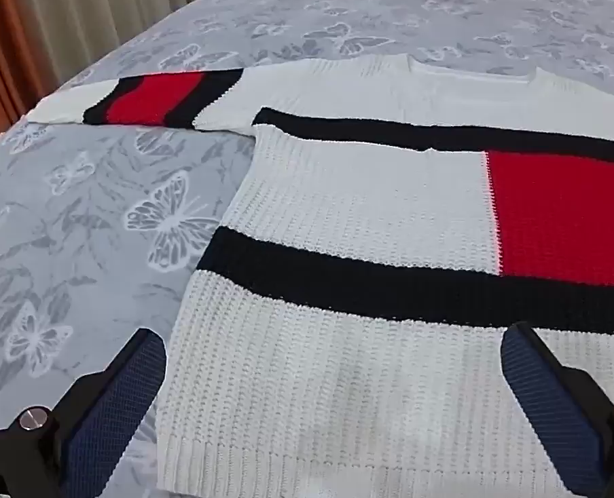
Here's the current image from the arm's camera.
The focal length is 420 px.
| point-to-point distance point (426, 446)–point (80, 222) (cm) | 35.3 |
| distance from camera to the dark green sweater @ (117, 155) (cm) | no dark green sweater in view |
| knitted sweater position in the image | (366, 207) |
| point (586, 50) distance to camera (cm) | 59.4 |
